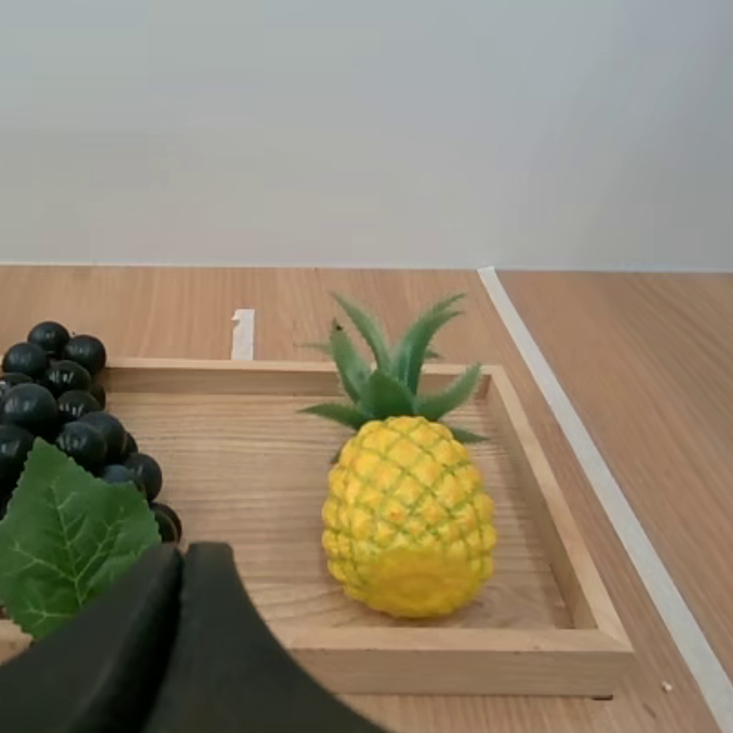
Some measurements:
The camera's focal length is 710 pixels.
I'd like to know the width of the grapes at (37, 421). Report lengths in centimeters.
2.0 cm
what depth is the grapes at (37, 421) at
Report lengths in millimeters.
250 mm
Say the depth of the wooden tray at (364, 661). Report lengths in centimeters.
22.4 cm
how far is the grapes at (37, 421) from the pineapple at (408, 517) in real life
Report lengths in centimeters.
13.2 cm
